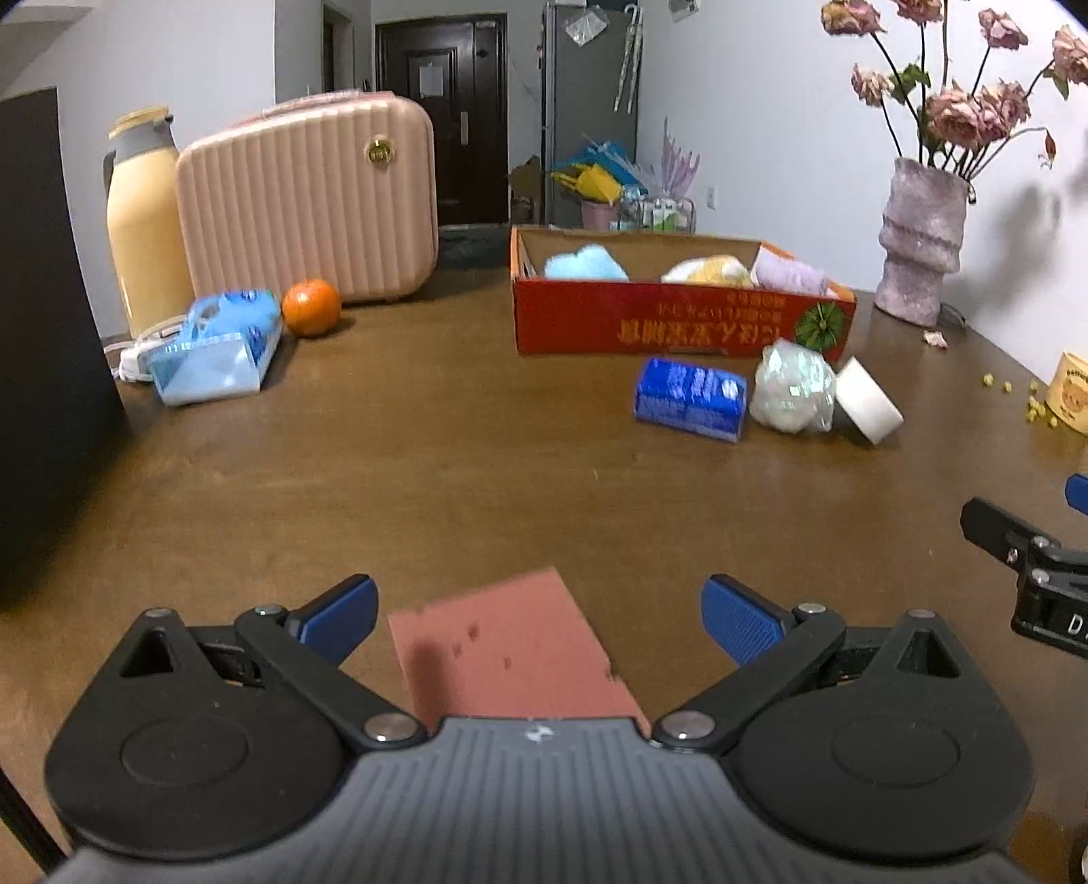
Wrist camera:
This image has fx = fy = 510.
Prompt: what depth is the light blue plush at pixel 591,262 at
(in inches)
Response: 16.0 in

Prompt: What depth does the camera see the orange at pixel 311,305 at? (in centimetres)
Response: 45.8 cm

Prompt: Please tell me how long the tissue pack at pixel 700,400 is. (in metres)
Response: 0.075 m

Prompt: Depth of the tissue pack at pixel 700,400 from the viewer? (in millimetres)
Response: 325 mm

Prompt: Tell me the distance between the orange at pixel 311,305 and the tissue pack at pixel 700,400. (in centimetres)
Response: 37.8 cm

